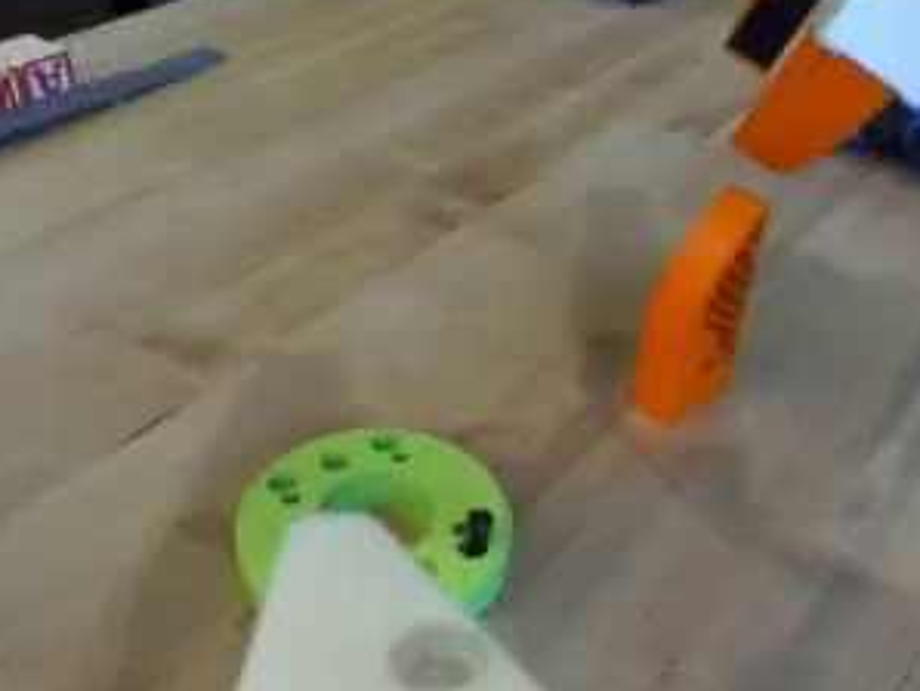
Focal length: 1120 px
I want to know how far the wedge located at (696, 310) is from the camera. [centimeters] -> 41.7 cm
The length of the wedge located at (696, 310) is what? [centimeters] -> 9.4 cm
